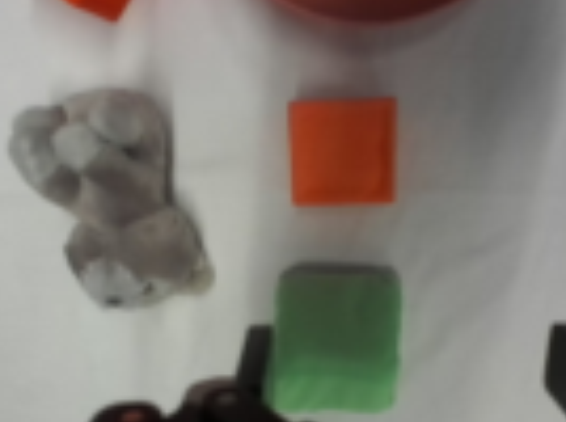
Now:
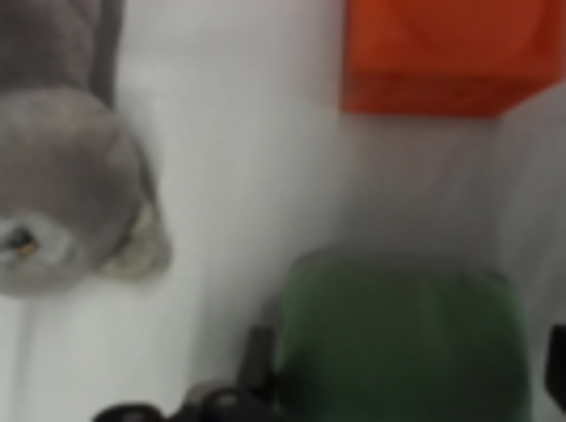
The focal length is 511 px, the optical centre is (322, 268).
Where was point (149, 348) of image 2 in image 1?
[207, 324]
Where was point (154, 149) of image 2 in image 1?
[198, 220]
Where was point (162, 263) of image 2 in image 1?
[211, 281]
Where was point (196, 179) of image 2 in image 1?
[223, 234]
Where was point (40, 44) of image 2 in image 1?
[144, 196]
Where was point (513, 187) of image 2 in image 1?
[397, 226]
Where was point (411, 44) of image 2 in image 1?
[321, 190]
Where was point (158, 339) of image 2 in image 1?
[211, 319]
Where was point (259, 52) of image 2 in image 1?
[250, 163]
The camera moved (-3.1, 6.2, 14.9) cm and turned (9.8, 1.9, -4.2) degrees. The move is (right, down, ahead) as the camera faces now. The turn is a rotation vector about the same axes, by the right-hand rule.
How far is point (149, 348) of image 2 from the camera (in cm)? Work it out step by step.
In image 1: (207, 324)
Lens distortion: small
Corrected for the turn = (207, 324) rotated by (-9.8, -1.9, 4.2) degrees = (178, 406)
Disparity in y = 406 - 348 = 58 px
Pixels from centre = 406 - 268 = 138 px
Depth = (focal length × move down - pixels from centre × move ahead) / disparity = (511 × 6.2 - 138 × 14.9) / 58 = (3168.2 - 2056.2) / 58 = 1112 / 58 = 19.2 cm
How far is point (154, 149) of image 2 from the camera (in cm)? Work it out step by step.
In image 1: (198, 220)
Lens distortion: small
Corrected for the turn = (198, 220) rotated by (-9.8, -1.9, 4.2) degrees = (181, 298)
Disparity in y = 298 - 149 = 149 px
Pixels from centre = 298 - 268 = 30 px
Depth = (focal length × move down - pixels from centre × move ahead) / disparity = (511 × 6.2 - 30 × 14.9) / 149 = (3168.2 - 447) / 149 = 2721.2 / 149 = 18.3 cm
